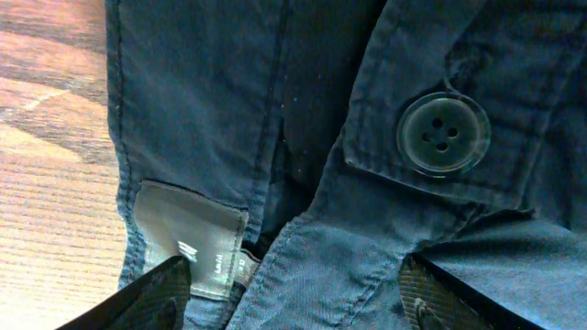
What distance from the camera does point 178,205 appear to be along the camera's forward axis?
84 millimetres

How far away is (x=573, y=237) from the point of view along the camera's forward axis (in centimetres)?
8.2

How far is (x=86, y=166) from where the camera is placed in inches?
3.29

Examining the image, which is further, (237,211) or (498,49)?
(237,211)

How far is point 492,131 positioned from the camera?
0.228ft

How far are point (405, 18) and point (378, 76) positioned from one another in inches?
0.48

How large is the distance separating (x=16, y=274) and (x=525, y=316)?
184 mm

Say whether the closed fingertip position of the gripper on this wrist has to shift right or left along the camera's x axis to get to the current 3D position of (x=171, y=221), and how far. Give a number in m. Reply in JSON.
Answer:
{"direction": "left", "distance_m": 0.035}

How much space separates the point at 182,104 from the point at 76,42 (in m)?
0.027

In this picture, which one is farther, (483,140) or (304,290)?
(304,290)

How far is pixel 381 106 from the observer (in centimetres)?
6.8

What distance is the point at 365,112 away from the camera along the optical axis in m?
0.069

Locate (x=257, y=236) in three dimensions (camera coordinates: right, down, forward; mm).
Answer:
(-11, 21, 87)

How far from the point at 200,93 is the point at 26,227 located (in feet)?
0.264

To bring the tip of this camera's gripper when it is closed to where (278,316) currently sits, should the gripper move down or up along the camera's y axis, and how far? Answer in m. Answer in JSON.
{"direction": "down", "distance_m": 0.018}

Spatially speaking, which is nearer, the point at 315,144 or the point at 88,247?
the point at 315,144

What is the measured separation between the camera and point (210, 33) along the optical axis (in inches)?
2.54

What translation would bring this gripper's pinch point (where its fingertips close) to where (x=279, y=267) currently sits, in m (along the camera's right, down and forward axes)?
(-0.004, -0.003, -0.004)

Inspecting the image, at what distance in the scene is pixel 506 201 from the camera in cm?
7.4

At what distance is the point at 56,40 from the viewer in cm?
6.7

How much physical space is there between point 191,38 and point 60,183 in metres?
0.062

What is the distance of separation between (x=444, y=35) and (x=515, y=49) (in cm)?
1.6

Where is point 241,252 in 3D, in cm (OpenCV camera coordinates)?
(-1.6, 2.6, 9.0)

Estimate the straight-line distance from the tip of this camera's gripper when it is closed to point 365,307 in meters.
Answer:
0.028

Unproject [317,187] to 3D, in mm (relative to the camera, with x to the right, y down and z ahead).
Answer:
(6, 6, 80)
